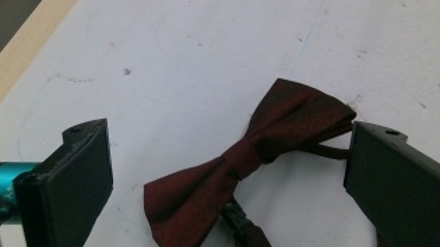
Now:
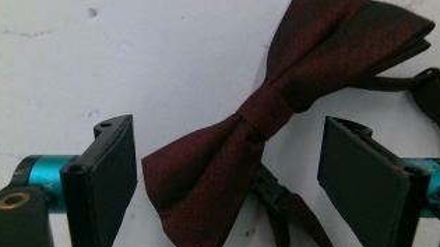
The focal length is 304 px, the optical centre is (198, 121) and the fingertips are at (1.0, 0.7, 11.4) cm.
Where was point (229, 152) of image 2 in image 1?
[211, 182]
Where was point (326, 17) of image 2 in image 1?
[292, 100]
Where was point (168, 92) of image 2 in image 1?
[173, 138]
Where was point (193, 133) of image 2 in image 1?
[187, 169]
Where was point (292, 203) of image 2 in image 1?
[255, 232]
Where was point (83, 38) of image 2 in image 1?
[116, 89]
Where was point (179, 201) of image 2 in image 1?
[168, 217]
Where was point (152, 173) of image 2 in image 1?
[151, 195]
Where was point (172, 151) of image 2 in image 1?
[169, 180]
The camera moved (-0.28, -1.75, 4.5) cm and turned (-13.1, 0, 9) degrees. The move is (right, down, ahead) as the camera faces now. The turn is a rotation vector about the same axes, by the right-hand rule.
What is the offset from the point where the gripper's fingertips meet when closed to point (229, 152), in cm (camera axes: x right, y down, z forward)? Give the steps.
In image 1: (211, 182)
Lens distortion: small
With the camera's turn undone = (211, 182) rotated by (13.1, 0, -9) degrees = (215, 109)
Shift in y = 109 - 152 = -43 px
Pixels from centre = 109 - 121 = -12 px
Depth = (focal length · move down - pixels from centre · move ahead) / shift = (304 · (-1.75) - (-12) · 4.5) / (-43) = (-532 - (-54)) / (-43) = -478 / (-43) = 11.1 cm
Right of the camera = (x - centre x) · depth / focal length = (229 - 198) · 11.1 / 304 = 1.1 cm
Down from the camera = (y - centre y) · depth / focal length = (152 - 121) · 11.1 / 304 = 1.1 cm
Offset = (right, down, depth) - fingertips = (1.1, 1.1, 11.1) - (1.0, 0.7, 11.4) = (0.1, 0.4, -0.3) cm
Between the fingers? yes
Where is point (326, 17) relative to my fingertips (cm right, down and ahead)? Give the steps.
In image 1: (292, 100)
Lens distortion: small
With the camera's turn undone = (292, 100) rotated by (13.1, 0, -9) degrees = (286, 12)
Shift in x = 286 - 326 = -40 px
Pixels from centre = 286 - 198 = 88 px
Depth = (focal length · move right - pixels from centre · move ahead) / shift = (304 · (-0.28) - 88 · 4.5) / (-40) = (-85.12 - 396) / (-40) = -481.12 / (-40) = 12.0 cm
Right of the camera = (x - centre x) · depth / focal length = (326 - 198) · 12.0 / 304 = 5.1 cm
Down from the camera = (y - centre y) · depth / focal length = (17 - 121) · 12.0 / 304 = -4.1 cm
Offset = (right, down, depth) - fingertips = (5.1, -4.1, 12.0) - (1.0, 0.7, 11.4) = (4.1, -4.8, 0.6) cm
Between the fingers? no
